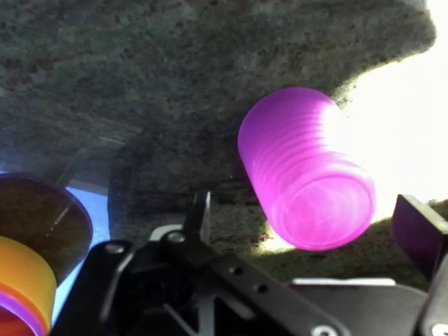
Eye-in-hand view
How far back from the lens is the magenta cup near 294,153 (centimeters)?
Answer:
It's 17 cm away.
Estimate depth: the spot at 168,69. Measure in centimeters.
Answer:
About 21 cm.
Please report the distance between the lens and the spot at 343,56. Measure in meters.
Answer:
Roughly 0.21 m from the viewpoint.
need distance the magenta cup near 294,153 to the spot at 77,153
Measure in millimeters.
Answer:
Around 152 mm, point to point.
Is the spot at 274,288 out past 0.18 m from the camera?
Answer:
Nope
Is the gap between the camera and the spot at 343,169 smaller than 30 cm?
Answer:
Yep
